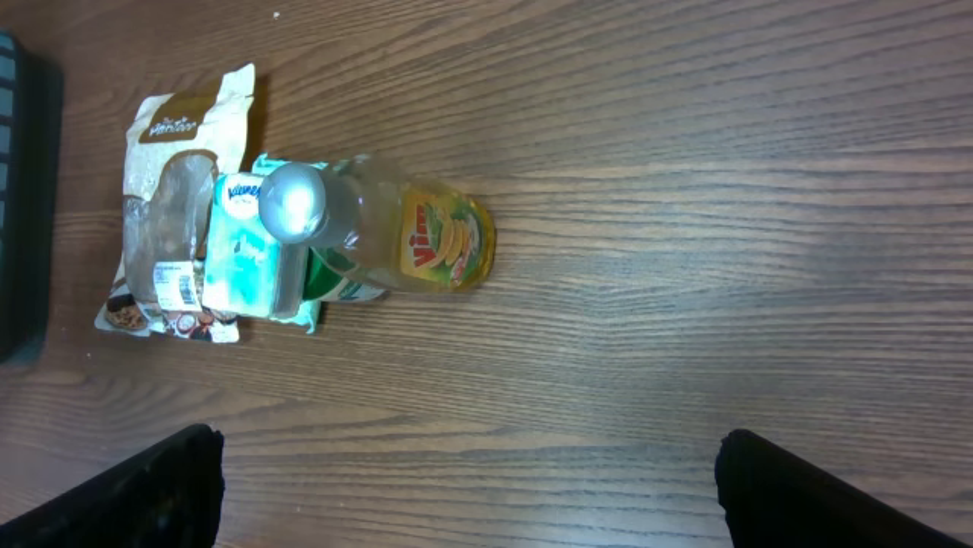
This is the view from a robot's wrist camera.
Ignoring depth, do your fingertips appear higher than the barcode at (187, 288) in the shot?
No
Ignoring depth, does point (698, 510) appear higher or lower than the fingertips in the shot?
Lower
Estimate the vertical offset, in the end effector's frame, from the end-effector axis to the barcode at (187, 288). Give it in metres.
Down by 0.098 metres
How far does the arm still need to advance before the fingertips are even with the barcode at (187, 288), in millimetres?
267 millimetres
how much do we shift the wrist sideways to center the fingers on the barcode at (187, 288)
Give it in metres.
Left by 0.230 metres
